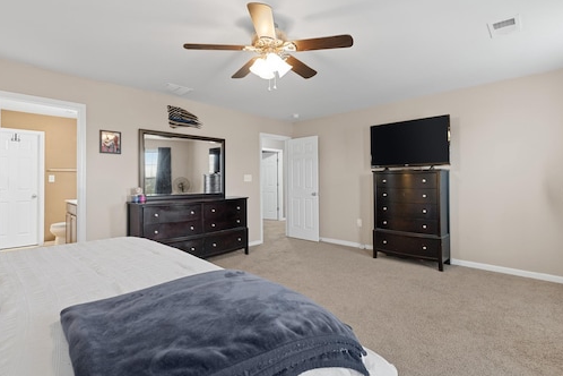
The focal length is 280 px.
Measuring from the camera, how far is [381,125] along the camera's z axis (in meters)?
4.43

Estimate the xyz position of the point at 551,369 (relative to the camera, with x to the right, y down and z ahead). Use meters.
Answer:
(1.64, 1.11, 1.70)

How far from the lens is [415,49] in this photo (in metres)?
2.68

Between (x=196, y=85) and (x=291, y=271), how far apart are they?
8.85ft

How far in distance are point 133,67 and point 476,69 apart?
3.80 m

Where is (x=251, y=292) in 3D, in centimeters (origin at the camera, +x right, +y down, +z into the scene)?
(-10, 36, 96)

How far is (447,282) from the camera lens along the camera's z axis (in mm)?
3192

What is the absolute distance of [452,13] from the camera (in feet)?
6.97

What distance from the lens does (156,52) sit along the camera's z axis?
8.88 feet

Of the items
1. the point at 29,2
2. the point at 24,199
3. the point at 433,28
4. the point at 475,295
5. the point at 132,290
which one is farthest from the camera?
the point at 24,199

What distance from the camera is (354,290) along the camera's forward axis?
2.94 metres

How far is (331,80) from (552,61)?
228cm

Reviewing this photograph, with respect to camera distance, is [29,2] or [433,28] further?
[433,28]

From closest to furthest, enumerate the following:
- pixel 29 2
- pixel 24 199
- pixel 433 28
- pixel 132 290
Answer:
pixel 132 290 < pixel 29 2 < pixel 433 28 < pixel 24 199

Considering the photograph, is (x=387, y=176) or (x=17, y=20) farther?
(x=387, y=176)

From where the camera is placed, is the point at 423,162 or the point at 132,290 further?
the point at 423,162

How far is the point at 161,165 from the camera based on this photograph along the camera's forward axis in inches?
156

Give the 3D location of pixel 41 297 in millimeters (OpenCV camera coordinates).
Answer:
(-971, 440, 1104)

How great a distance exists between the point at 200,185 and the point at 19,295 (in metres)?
3.25

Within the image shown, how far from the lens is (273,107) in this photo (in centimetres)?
464

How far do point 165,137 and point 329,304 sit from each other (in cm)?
311

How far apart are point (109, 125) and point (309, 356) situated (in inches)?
150

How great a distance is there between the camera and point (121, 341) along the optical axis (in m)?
0.69
